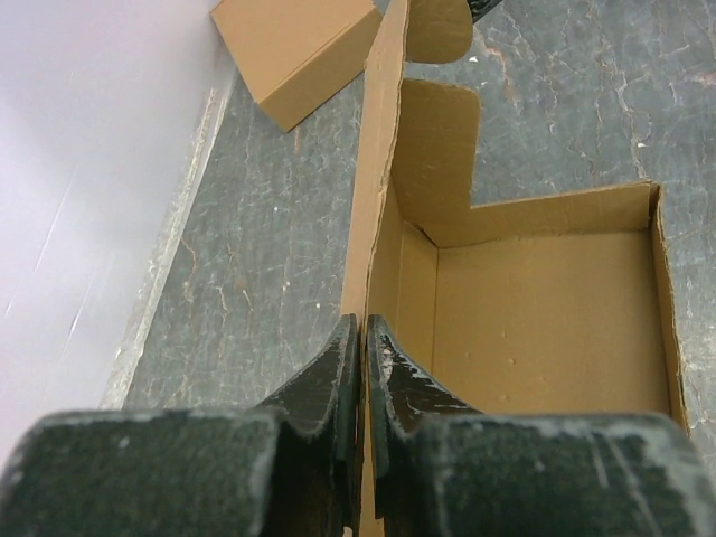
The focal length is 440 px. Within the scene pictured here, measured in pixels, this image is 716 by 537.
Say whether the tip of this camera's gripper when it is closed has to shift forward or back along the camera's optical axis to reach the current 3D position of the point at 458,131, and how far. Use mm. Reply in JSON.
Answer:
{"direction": "forward", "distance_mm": 108}

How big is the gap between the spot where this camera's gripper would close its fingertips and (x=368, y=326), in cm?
1.8

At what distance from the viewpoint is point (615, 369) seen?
12.74 inches

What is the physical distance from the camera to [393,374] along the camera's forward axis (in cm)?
9.4

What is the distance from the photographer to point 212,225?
1.958 feet

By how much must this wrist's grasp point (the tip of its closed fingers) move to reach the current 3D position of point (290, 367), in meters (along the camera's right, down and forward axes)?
(-0.077, 0.087, 0.315)

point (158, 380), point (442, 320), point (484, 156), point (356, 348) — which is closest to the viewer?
point (356, 348)

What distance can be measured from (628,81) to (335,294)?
1.141ft

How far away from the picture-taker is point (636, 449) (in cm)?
3.2

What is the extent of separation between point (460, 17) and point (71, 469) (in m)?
0.233

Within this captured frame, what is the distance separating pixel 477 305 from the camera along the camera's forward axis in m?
0.381

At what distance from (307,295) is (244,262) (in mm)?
113

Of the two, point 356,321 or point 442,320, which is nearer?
point 356,321

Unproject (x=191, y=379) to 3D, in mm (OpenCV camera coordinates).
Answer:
(-208, 135, 522)

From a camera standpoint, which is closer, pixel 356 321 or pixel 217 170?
pixel 356 321

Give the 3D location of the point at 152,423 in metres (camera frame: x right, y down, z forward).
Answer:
(-0.016, 0.012, 0.033)

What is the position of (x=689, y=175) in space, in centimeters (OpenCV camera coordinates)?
(26.4, -7.5, 35.0)

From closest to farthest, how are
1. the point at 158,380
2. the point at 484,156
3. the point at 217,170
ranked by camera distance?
the point at 484,156, the point at 158,380, the point at 217,170

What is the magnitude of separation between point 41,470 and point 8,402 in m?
0.582

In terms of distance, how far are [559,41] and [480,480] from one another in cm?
51.9

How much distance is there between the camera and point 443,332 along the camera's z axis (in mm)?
386

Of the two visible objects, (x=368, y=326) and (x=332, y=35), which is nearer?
(x=368, y=326)

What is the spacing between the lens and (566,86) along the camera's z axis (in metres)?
0.424

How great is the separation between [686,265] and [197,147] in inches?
24.30

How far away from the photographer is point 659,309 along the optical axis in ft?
1.058

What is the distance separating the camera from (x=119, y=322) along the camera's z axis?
1.819ft

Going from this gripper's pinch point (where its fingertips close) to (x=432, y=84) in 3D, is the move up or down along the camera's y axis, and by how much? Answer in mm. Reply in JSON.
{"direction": "up", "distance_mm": 116}
